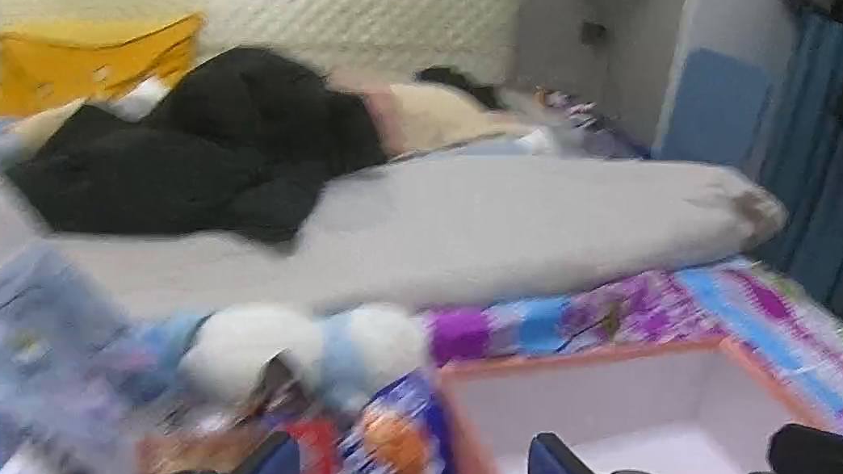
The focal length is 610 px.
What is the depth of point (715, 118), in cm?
173.9
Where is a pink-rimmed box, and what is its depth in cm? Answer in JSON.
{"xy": [687, 412], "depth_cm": 62.6}
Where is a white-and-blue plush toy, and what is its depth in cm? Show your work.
Position in the image: (350, 354)
Edge pixels: (183, 357), (429, 359)
Span in pixels = sqrt((429 - 183)^2 + (359 - 357)^2) = 246 px
True span: about 23.3 cm
Distance from the camera = focal length * true span / span in pixels = 610 * 23.3 / 246 = 57.8 cm
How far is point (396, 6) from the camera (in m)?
1.80
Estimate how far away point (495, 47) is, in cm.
200.2
